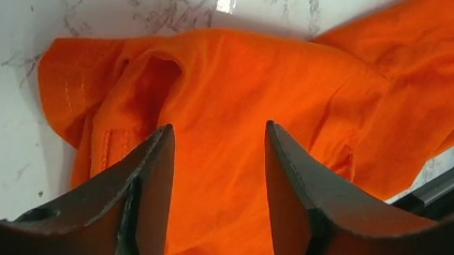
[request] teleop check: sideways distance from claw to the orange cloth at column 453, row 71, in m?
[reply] 0.203 m right, approximately.
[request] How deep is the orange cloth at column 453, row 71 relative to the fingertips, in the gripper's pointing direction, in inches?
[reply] The orange cloth at column 453, row 71 is 6.2 in ahead.
